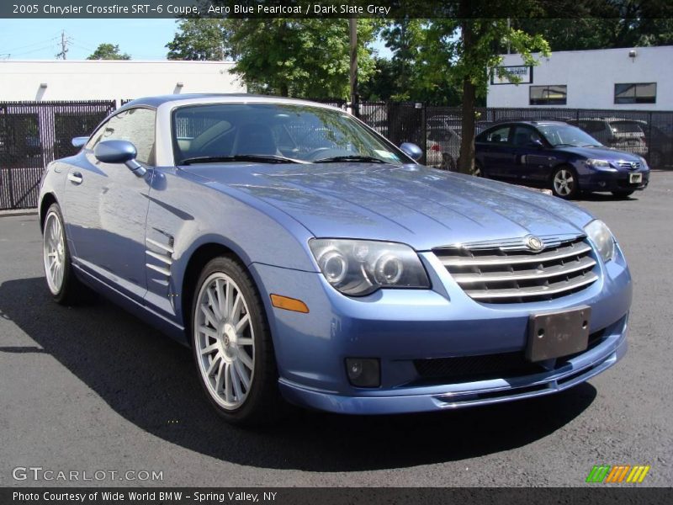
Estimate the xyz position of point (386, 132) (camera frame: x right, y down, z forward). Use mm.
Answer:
(1225, -2934, 18688)

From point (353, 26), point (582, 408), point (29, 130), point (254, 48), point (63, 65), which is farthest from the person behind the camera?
point (63, 65)

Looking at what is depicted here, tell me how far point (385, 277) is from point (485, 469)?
90cm

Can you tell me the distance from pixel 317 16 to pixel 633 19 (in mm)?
46239

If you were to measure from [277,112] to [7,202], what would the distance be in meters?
11.3

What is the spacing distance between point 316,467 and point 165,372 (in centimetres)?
152

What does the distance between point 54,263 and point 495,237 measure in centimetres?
390

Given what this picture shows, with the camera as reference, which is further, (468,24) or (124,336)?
(468,24)

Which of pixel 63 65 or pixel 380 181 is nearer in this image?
pixel 380 181

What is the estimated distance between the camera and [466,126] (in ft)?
56.2

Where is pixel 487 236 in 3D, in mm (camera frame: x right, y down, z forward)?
(645, -66, 3260)

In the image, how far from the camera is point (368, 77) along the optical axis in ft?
96.8

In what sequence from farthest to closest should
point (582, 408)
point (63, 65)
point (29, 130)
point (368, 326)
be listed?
point (63, 65), point (29, 130), point (582, 408), point (368, 326)

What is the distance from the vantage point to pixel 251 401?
3.31 metres

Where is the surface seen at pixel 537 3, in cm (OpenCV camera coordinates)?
(451, -556, 1708)

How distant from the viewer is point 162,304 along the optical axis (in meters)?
4.02

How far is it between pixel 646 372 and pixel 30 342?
12.4 feet

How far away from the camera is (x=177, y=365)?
14.8 feet

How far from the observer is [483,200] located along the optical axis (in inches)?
149

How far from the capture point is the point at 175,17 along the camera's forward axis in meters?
18.2

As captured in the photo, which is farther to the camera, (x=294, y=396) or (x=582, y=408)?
(x=582, y=408)

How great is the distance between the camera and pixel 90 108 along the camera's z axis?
49.1 feet

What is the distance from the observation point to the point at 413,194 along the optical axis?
3.80 metres
